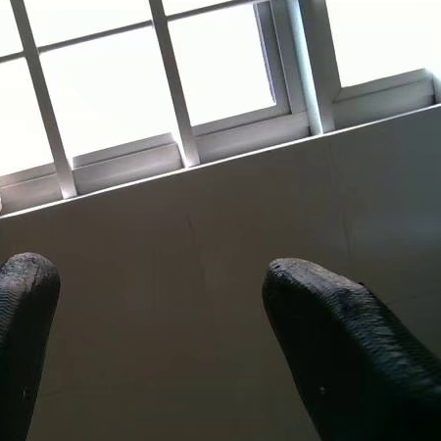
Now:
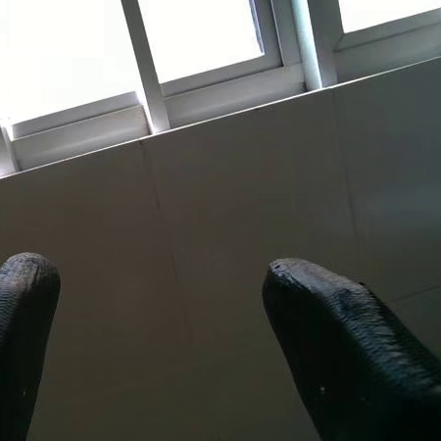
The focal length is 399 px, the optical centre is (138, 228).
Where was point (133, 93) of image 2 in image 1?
[170, 134]
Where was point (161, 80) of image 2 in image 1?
[193, 124]
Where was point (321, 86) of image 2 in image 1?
[322, 132]
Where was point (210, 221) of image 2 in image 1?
[230, 238]
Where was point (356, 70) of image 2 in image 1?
[352, 117]
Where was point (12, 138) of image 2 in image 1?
[72, 168]
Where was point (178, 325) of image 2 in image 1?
[203, 321]
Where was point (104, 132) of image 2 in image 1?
[145, 165]
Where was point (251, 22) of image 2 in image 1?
[266, 77]
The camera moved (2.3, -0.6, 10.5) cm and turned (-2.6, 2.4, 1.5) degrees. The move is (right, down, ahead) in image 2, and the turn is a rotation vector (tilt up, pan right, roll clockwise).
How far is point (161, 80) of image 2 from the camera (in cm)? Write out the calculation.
Same point in image 1: (193, 124)
Lens distortion: small
With the camera's turn undone = (193, 124) rotated by (2.6, -2.4, -1.5) degrees = (174, 104)
Shift in y = 104 - 80 = 24 px
Pixels from centre = 104 - 228 = -124 px
Depth = (focal length * move down - pixels from centre * move ahead) / shift = (399 * (-0.6) - (-124) * 10.5) / 24 = (-239.4 - (-1302)) / 24 = 1062.6 / 24 = 44.3 cm
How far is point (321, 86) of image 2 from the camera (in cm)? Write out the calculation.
Same point in image 1: (322, 132)
Lens distortion: small
With the camera's turn undone = (322, 132) rotated by (2.6, -2.4, -1.5) degrees = (301, 110)
Shift in y = 110 - 86 = 24 px
Pixels from centre = 110 - 228 = -118 px
Depth = (focal length * move down - pixels from centre * move ahead) / shift = (399 * (-0.6) - (-118) * 10.5) / 24 = (-239.4 - (-1239)) / 24 = 999.6 / 24 = 41.6 cm
